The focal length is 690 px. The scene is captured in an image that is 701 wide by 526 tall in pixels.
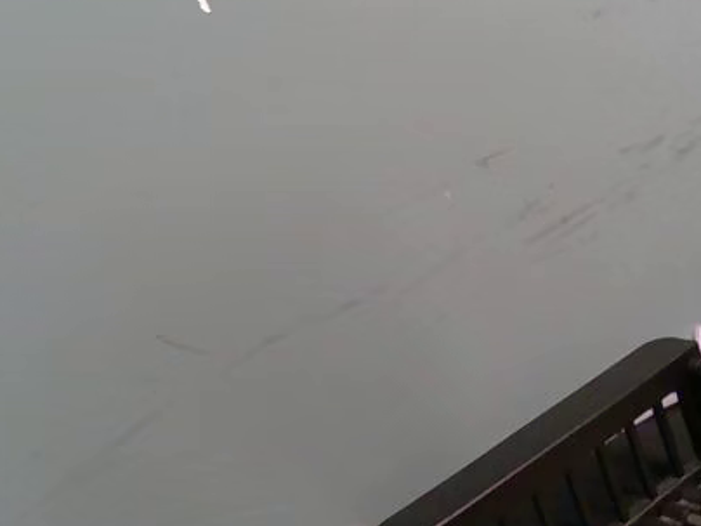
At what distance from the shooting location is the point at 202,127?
0.362 m

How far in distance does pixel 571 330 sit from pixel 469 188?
0.427ft

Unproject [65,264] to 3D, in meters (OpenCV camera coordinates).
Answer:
(-0.143, 0.001, 0.353)

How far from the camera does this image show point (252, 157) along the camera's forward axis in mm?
373

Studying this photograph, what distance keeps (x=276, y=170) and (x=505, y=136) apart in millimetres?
148

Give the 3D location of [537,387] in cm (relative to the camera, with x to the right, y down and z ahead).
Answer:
(12.8, 8.6, 46.2)

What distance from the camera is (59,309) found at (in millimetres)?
356

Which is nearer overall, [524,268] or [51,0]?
[51,0]

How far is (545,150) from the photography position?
44.2 centimetres

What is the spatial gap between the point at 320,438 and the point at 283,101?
0.194m

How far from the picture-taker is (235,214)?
0.375 m

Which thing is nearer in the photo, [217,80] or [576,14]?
[217,80]

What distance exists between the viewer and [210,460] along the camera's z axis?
0.388m

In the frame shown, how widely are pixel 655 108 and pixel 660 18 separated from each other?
0.059m

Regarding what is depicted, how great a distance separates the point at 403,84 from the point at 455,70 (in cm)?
3.5

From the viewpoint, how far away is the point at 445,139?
1.354 ft

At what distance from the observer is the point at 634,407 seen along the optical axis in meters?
0.378

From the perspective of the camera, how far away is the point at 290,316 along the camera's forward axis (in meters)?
0.392

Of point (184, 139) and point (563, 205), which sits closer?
point (184, 139)

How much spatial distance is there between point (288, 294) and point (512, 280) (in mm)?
150

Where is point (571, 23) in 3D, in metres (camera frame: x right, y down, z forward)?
(0.140, -0.151, 0.438)
